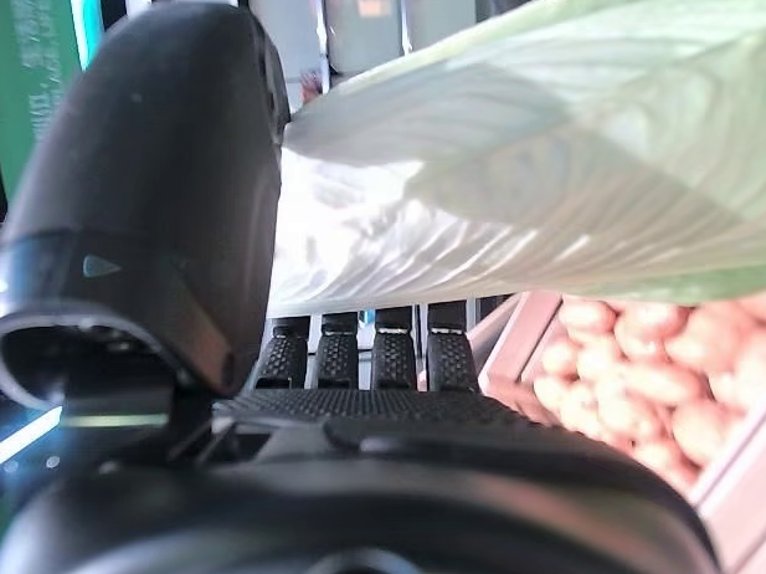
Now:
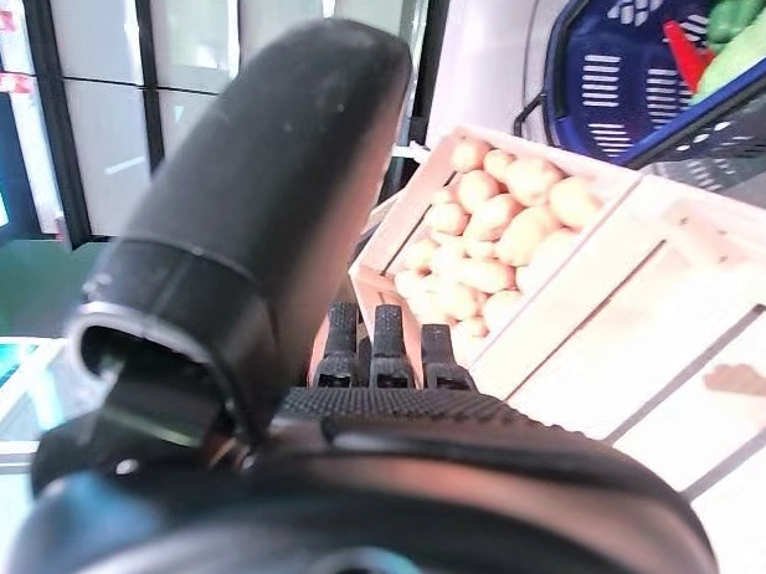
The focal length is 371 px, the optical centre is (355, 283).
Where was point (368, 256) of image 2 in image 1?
[497, 363]
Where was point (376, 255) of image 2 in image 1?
[508, 361]
